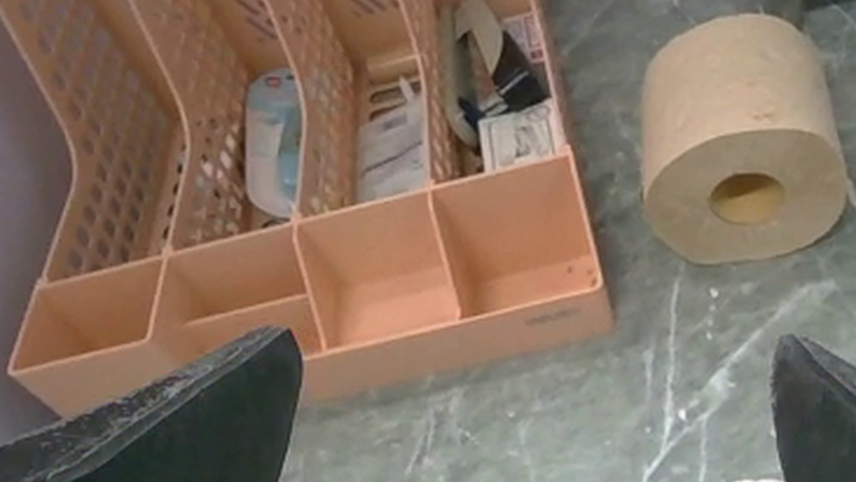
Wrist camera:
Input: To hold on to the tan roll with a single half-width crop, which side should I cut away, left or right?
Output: left
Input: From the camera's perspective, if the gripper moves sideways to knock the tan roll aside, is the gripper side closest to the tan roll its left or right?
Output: right
